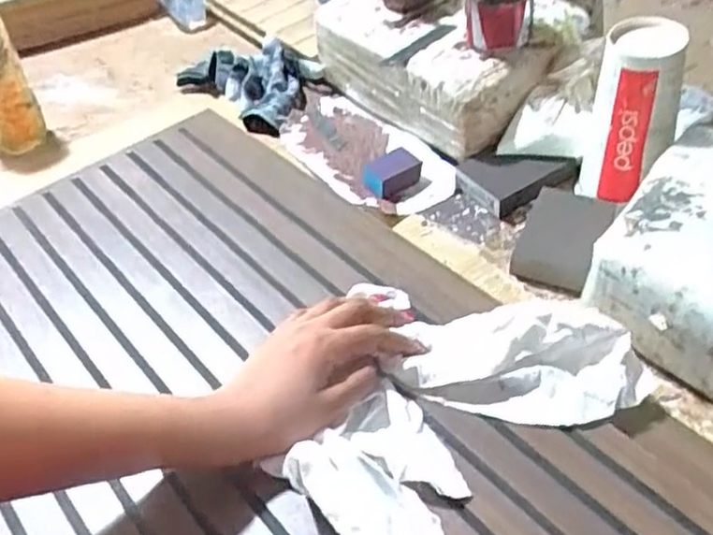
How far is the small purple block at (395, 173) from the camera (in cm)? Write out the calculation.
Opposite edges: (367, 189), (416, 157)
Physical size ≈ 6.1 cm
Apparent size = √((416 − 367)² + (189 − 157)²) = 59 px
Focal length ≈ 710 px
Depth = focal length × physical size ÷ apparent size = 710 × 6.1 ÷ 59 = 73.4 cm
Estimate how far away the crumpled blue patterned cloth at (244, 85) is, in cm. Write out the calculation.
Opposite edges: (177, 85), (302, 85)
Physical size ≈ 15.7 cm
Apparent size = 302 − 177 = 125 px
Depth = focal length × physical size ÷ apparent size = 710 × 15.7 ÷ 125 = 89.2 cm
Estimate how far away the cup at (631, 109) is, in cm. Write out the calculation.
Opposite edges: (655, 16), (615, 203)
Physical size ≈ 16.9 cm
Apparent size = √((655 − 615)² + (203 − 16)²) = 191 px
Depth = focal length × physical size ÷ apparent size = 710 × 16.9 ÷ 191 = 62.8 cm
